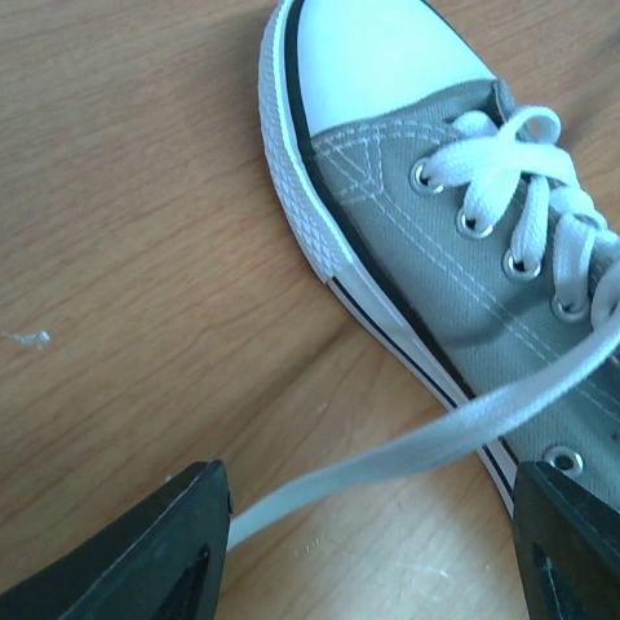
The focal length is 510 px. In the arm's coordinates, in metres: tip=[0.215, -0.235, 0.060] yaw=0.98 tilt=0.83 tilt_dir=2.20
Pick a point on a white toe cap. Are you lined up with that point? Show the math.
White toe cap: pixel (375, 57)
Spot straight below the gripper: (309, 491)
Error right in the picture: about 0.004 m
Error up in the picture: about 0.113 m
Picture right, in the arm's axes = (cos(yaw), sin(yaw)) = (cos(0.98), sin(0.98)) = (0.557, 0.830)
Picture up, in the arm's axes = (-sin(yaw), cos(yaw)) = (-0.830, 0.557)
Move = error right * picture right + error up * picture up = 0.004 * (0.557, 0.830) + 0.113 * (-0.830, 0.557) = (-0.092, 0.066) m
New position = tip + move = (0.215, -0.235) + (-0.092, 0.066) = (0.123, -0.169) m
Length of the move = sqrt((-0.092)^2 + 0.066^2) = 0.113 m
Lined up (within 0.02 m)? 0.113 >= 0.02, so no
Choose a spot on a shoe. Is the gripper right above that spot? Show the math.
Shoe: pixel (434, 200)
Spot straight below the gripper: (309, 491)
Error right in the picture: about 0.019 m
Error up in the picture: about 0.072 m
Picture right, in the arm's axes = (cos(yaw), sin(yaw)) = (cos(0.98), sin(0.98)) = (0.557, 0.830)
Picture up, in the arm's axes = (-sin(yaw), cos(yaw)) = (-0.830, 0.557)
Move = error right * picture right + error up * picture up = 0.019 * (0.557, 0.830) + 0.072 * (-0.830, 0.557) = (-0.049, 0.056) m
New position = tip + move = (0.215, -0.235) + (-0.049, 0.056) = (0.166, -0.179) m
Length of the move = sqrt((-0.049)^2 + 0.056^2) = 0.074 m
Lined up (within 0.02 m)? 0.074 >= 0.02, so no
